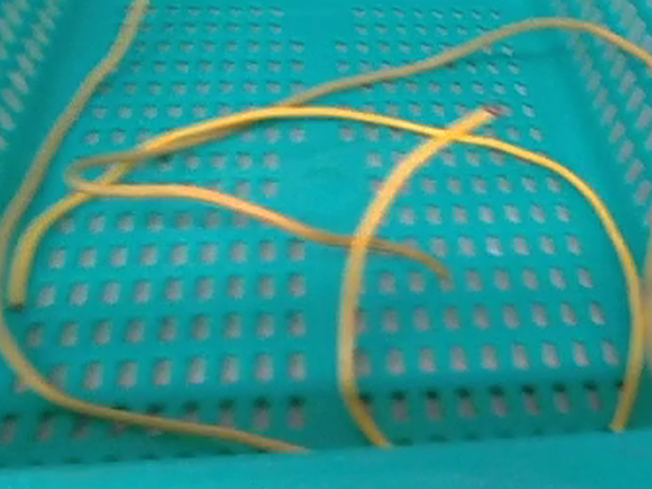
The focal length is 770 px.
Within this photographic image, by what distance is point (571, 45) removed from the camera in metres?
0.30

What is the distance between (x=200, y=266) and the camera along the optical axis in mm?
238

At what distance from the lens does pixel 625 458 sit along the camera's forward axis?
0.254ft

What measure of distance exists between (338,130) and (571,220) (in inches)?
3.57

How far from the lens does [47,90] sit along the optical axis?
0.29m

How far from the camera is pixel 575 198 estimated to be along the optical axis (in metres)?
0.25

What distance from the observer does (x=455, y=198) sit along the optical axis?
10.10 inches

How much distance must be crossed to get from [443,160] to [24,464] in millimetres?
162

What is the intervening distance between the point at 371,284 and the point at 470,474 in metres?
0.15

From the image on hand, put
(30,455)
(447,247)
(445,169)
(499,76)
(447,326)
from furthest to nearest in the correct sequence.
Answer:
(499,76), (445,169), (447,247), (447,326), (30,455)

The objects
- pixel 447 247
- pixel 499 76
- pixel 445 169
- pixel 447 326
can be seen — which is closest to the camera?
pixel 447 326

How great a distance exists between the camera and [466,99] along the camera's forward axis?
295mm

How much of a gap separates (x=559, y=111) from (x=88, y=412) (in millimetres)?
196

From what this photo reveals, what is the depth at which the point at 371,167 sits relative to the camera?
269mm

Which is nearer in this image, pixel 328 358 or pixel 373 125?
pixel 328 358

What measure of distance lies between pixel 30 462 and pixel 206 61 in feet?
0.58

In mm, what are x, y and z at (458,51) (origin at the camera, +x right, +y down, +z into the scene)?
(54, -78, 312)

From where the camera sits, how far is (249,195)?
0.856ft

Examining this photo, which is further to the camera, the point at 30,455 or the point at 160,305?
the point at 160,305

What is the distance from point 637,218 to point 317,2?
0.18 metres

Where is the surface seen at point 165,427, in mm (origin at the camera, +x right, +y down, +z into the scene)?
(-40, 47, 197)

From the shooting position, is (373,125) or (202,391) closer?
(202,391)

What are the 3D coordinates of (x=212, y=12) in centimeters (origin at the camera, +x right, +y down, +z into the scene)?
(-4.6, -9.7, 34.0)
